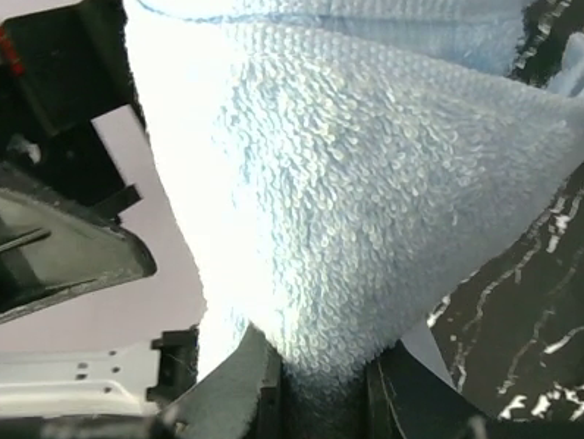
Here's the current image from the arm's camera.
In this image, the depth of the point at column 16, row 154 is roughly 0.253 metres.
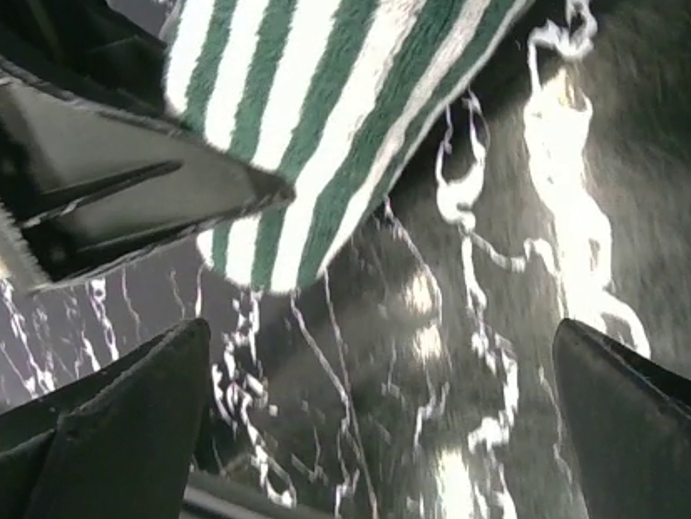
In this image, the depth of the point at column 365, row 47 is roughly 0.163 metres.
